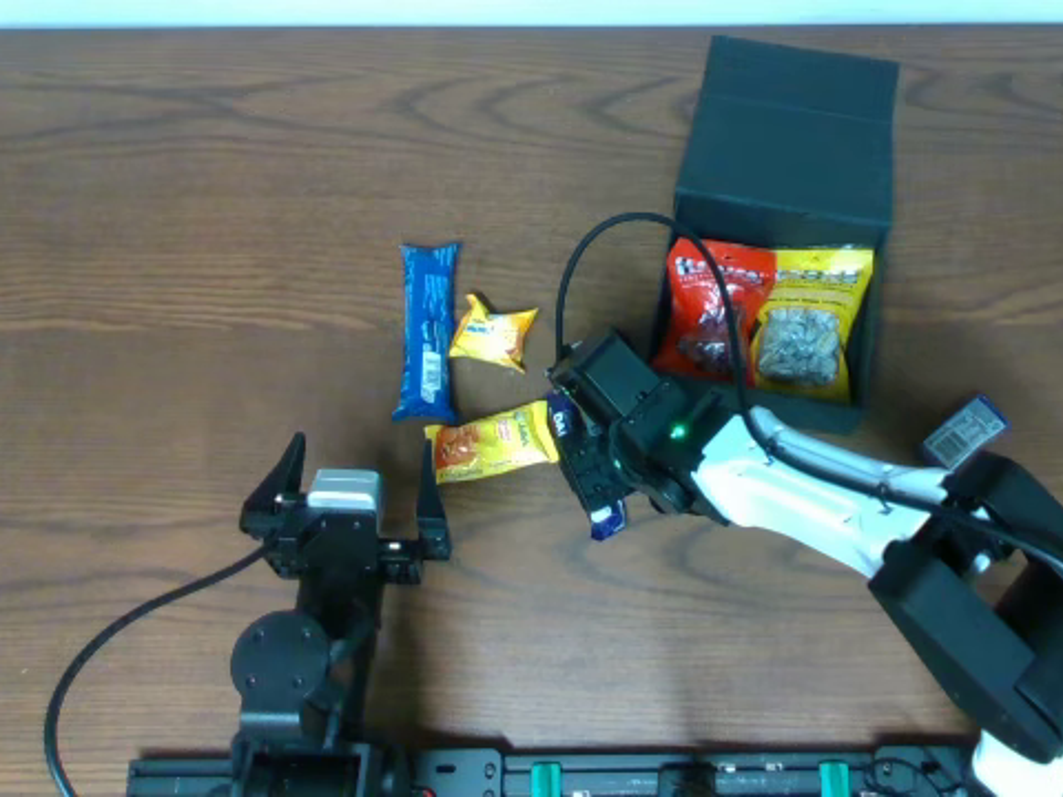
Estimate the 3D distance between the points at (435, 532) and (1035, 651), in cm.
41.6
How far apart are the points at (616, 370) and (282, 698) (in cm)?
28.8
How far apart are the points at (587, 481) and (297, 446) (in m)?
0.219
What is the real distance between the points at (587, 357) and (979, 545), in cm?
29.1
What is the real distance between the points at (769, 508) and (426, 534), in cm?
26.8
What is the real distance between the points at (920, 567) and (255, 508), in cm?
45.2
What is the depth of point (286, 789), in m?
0.623
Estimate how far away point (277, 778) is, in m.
0.629
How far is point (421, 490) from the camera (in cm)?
71.9
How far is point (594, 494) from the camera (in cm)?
80.3
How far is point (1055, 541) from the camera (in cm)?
47.4
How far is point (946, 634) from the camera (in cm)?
45.5
